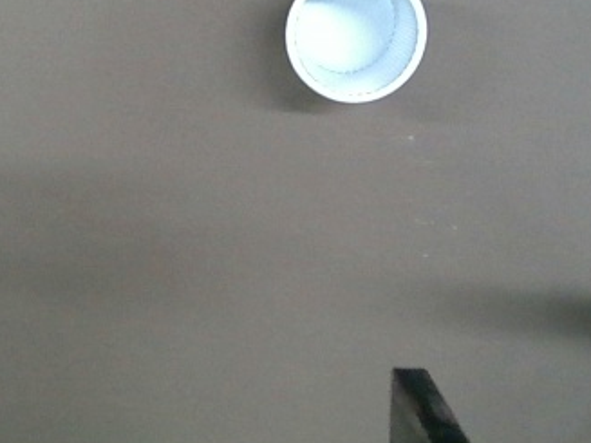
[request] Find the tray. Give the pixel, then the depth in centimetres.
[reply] Not visible
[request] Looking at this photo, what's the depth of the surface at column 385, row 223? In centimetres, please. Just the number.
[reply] 59.8
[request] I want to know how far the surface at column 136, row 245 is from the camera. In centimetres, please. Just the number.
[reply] 59.8
